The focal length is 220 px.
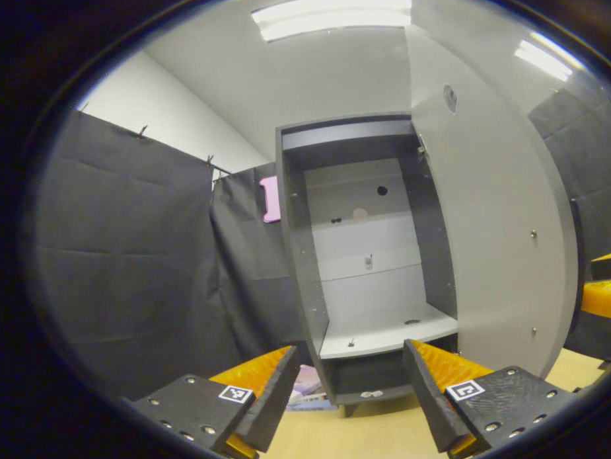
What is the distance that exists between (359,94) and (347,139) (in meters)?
2.010

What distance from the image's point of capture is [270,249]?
1.156 m

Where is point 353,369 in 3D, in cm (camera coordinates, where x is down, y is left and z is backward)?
(56.5, -14.3, -58.5)

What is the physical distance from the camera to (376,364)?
0.583 metres

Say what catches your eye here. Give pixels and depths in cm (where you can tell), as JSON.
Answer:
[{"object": "grey cabinet", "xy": [297, 258], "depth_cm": 47.5}, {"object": "black cloth wall", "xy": [118, 258]}, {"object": "light wooden table", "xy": [369, 430]}]

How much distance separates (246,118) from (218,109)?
0.414m

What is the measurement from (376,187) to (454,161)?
1.349 ft

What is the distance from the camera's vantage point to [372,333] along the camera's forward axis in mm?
494

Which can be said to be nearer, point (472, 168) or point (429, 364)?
point (429, 364)

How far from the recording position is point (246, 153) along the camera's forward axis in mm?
2684

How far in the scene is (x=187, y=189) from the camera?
114.2 centimetres

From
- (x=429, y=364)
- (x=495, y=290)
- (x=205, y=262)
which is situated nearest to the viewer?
(x=429, y=364)

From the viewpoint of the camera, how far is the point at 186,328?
2.608 ft

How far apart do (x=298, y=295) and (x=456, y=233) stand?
37.8 cm

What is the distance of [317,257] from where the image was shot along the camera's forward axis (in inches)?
28.90

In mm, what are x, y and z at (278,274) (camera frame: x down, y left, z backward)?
(270, 149, -1096)

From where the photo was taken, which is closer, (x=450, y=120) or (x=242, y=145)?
(x=450, y=120)

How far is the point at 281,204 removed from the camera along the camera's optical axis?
0.470m
